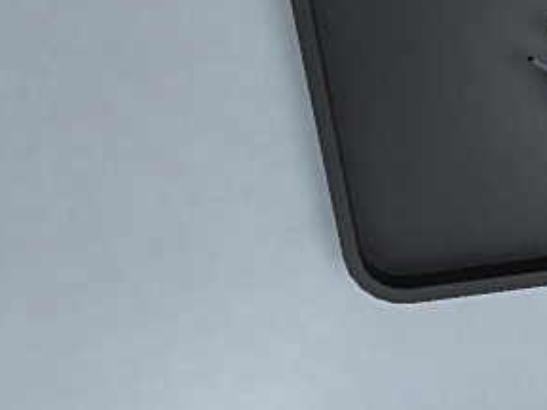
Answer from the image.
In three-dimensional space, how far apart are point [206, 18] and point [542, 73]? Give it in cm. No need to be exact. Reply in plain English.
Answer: Point [206, 18] and point [542, 73] are 12 cm apart.
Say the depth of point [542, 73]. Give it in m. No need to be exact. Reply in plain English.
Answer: Point [542, 73] has a depth from the camera of 0.22 m.
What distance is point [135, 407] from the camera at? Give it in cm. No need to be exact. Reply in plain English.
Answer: The camera is separated from point [135, 407] by 30 cm.
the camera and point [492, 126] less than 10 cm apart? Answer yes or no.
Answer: No.
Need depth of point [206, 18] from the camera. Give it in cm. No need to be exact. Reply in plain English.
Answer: The camera sees point [206, 18] at a depth of 24 cm.
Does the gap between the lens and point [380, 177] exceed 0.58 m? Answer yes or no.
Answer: No.
